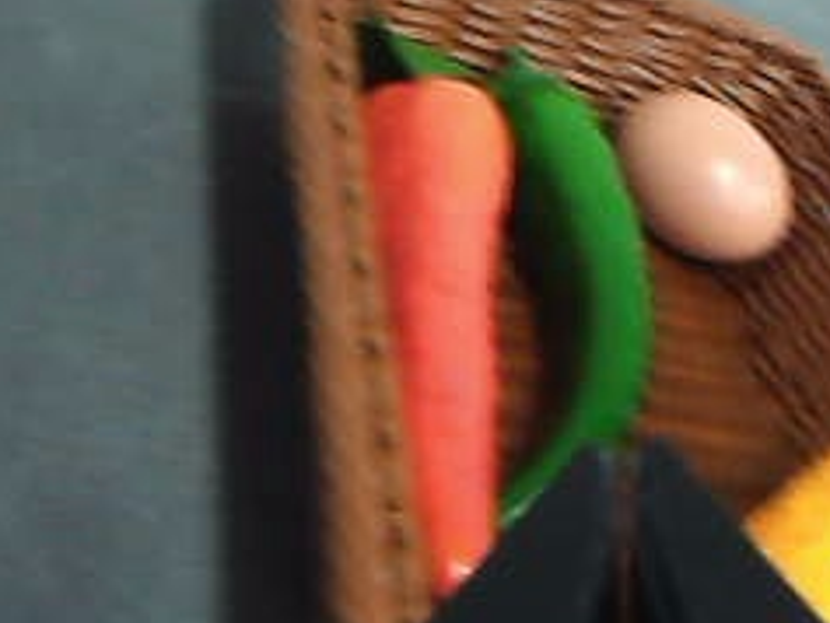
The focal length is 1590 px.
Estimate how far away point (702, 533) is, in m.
0.103
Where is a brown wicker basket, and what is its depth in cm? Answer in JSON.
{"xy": [803, 348], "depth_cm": 45.5}
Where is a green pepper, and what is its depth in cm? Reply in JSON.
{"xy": [579, 243], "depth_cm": 41.1}
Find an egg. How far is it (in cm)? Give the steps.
Pixel: (712, 187)
Edges: (666, 97), (748, 260)
Apparent size = √((748 − 666)² + (260 − 97)²) = 182 px
Physical size ≈ 5.4 cm
Distance from the camera = focal length × physical size ÷ apparent size = 1590 × 5.4 ÷ 182 = 47.2 cm
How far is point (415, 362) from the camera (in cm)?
34.2
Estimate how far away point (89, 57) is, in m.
0.429
